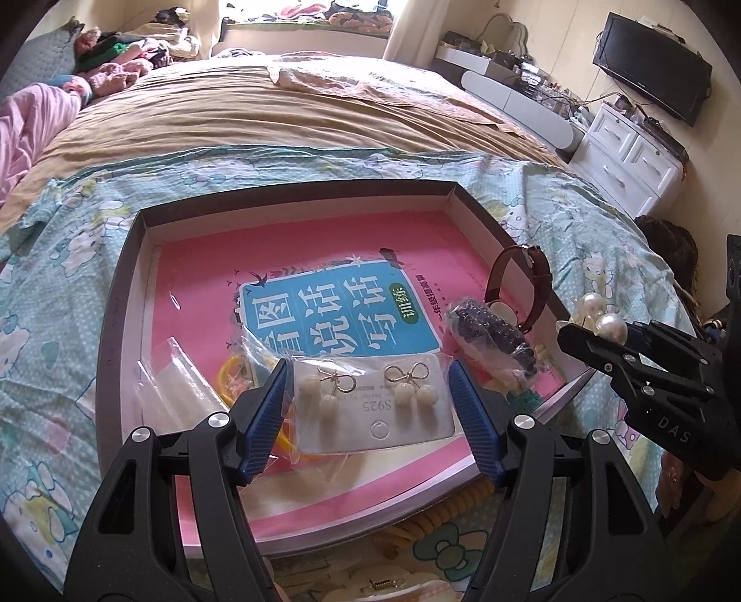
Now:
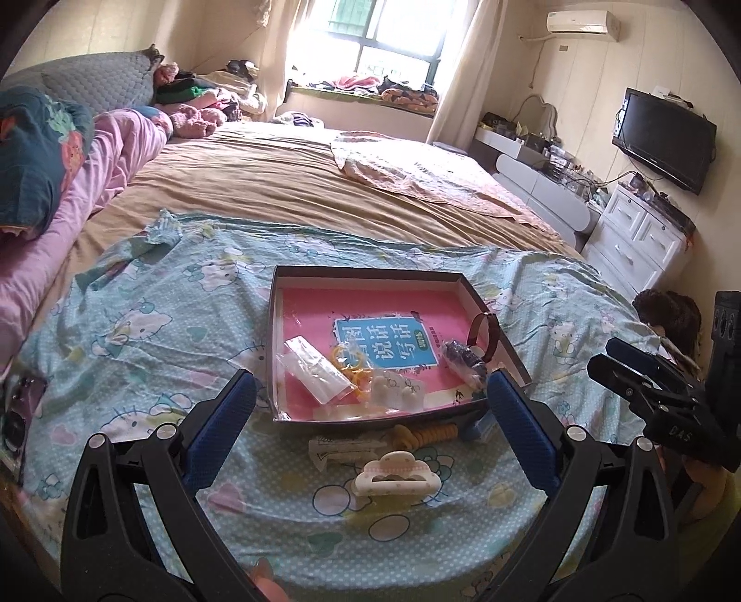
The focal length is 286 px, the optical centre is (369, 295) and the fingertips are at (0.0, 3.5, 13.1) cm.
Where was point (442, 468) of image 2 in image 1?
[470, 554]
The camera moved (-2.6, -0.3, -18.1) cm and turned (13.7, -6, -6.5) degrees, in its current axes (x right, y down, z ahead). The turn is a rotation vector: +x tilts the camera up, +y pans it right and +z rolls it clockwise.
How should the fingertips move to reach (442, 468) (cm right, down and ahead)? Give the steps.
Match in image 1: (470, 554)
Lens distortion: too large to triangulate
Estimated depth ≈ 24.0 cm
Right of the camera ≈ 7.3 cm
Down from the camera ≈ 17.2 cm
Offset = (right, down, depth) − fingertips = (7.3, 17.2, 24.0) − (0.0, 3.5, 13.1) = (7.3, 13.7, 10.9) cm
If I closed now, would that point be between the fingertips? no
